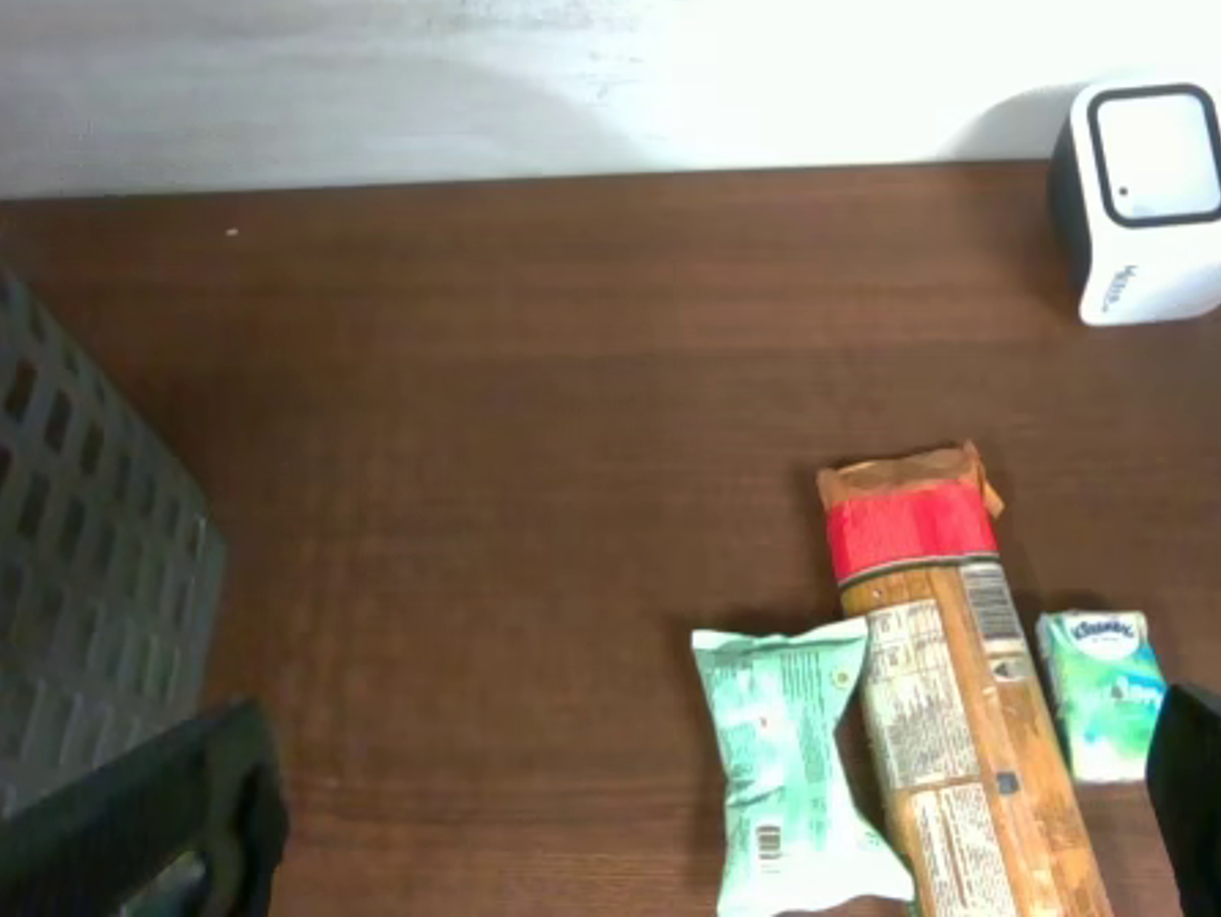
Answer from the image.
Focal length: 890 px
What's the minimum gripper opening that fits around the green packet at pixel (1110, 688) (cm)? Round it. Say it as you would aloud. five centimetres
